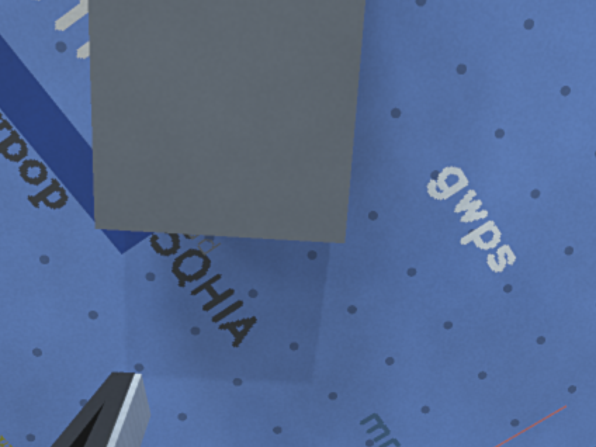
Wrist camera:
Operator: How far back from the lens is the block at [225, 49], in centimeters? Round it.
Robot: about 10 cm
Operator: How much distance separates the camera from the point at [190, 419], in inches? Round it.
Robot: about 6 in
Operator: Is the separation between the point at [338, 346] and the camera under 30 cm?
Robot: yes
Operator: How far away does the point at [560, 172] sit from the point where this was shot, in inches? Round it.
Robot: about 5 in
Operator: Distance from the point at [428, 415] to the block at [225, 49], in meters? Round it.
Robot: about 0.11 m
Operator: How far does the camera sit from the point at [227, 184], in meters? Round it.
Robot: about 0.11 m
